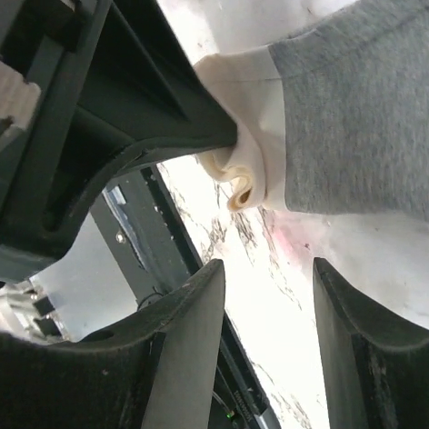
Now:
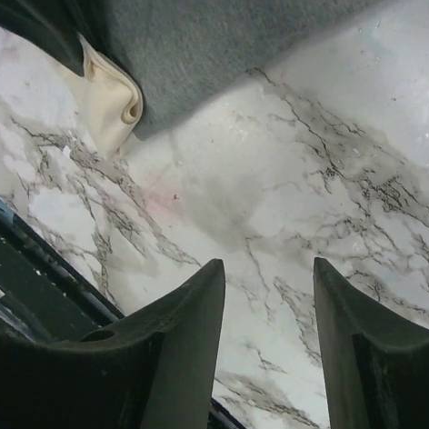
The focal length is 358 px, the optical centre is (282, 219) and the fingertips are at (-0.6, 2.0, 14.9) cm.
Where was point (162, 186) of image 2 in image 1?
[298, 228]
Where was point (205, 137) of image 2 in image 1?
[371, 223]
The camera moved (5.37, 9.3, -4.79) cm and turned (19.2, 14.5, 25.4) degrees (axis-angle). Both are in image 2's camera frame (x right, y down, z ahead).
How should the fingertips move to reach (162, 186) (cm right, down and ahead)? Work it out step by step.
Same point in image 1: (298, 228)
Lens distortion: small
Without the rotation = (298, 228) rotated by (-19.2, -14.5, -25.4) degrees = (237, 364)
Shift in y = 364 − 186 = 178 px
Pixels from centre = 364 − 219 = 145 px
Depth = (focal length × move down − pixels from centre × move ahead) ÷ shift = (358 × 9.3 − 145 × (-4.79)) ÷ 178 = (3329.4 − (-694.55)) ÷ 178 = 4023.95 ÷ 178 = 22.6 cm
Right of the camera = (x − centre x) × depth ÷ focal length = (162 − 282) × 22.6 ÷ 358 = -7.6 cm
Down from the camera = (y − centre y) × depth ÷ focal length = (186 − 219) × 22.6 ÷ 358 = -2.1 cm
Offset = (right, down, depth) − fingertips = (-7.6, -2.1, 22.6) − (-0.6, 2.0, 14.9) = (-7.0, -4.1, 7.7) cm
Between the fingers? no
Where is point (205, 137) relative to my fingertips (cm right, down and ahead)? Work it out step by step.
Same point in image 1: (371, 223)
Lens distortion: small
Without the rotation = (371, 223) rotated by (-19.2, -14.5, -25.4) degrees = (303, 322)
Shift in y = 322 − 137 = 185 px
Pixels from centre = 322 − 219 = 103 px
Depth = (focal length × move down − pixels from centre × move ahead) ÷ shift = (358 × 9.3 − 103 × (-4.79)) ÷ 185 = (3329.4 − (-493.37)) ÷ 185 = 3822.77 ÷ 185 = 20.7 cm
Right of the camera = (x − centre x) × depth ÷ focal length = (205 − 282) × 20.7 ÷ 358 = -4.5 cm
Down from the camera = (y − centre y) × depth ÷ focal length = (137 − 219) × 20.7 ÷ 358 = -4.7 cm
Offset = (right, down, depth) − fingertips = (-4.5, -4.7, 20.7) − (-0.6, 2.0, 14.9) = (-3.9, -6.7, 5.8) cm
Between the fingers? no
